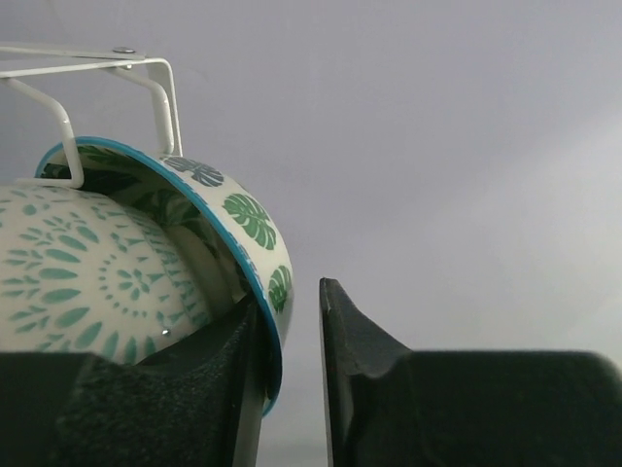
Question: Let me know the depth of the pale green-patterned bowl at <87, 282>.
Answer: Roughly 0.085 m from the viewpoint.

Question: Which is more close to camera, the white rack prong at <161, 79> or pixel <253, 57>?
Answer: The white rack prong at <161, 79> is nearer the lens.

Question: Find the distance between pixel <294, 16> and the camera.
Answer: That's 0.365 m.

Question: What's the as-the-crow-flies distance from the white rack prong at <161, 79> to the pale green-patterned bowl at <87, 282>?
Answer: Somewhere around 0.109 m.

Question: How do pixel <350, 55> and pixel <155, 86> compare, which is closer to the camera?
Answer: Pixel <155, 86>, by the look of it.

Question: Say the depth of pixel <54, 362>.
Answer: 0.034 m or so.

